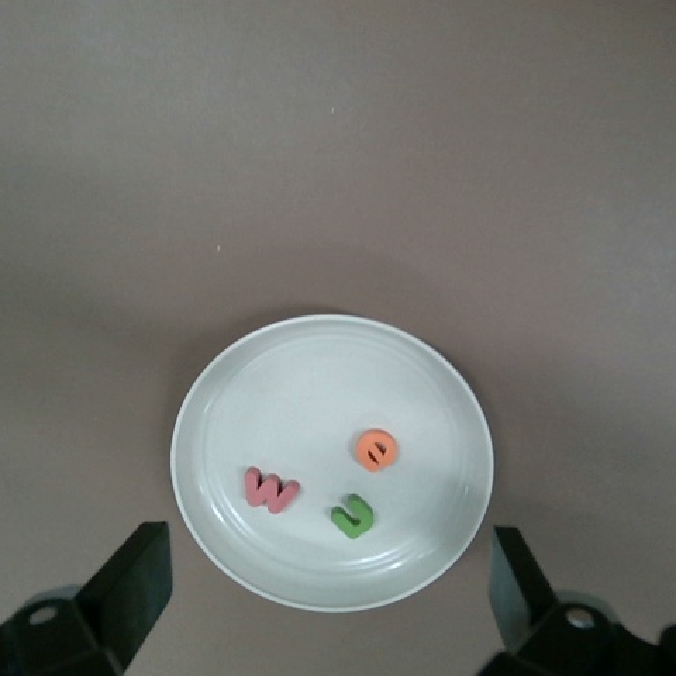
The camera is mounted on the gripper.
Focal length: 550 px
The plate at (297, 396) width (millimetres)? 199 millimetres.
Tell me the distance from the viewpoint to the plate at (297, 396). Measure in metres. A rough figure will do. 0.35 metres.
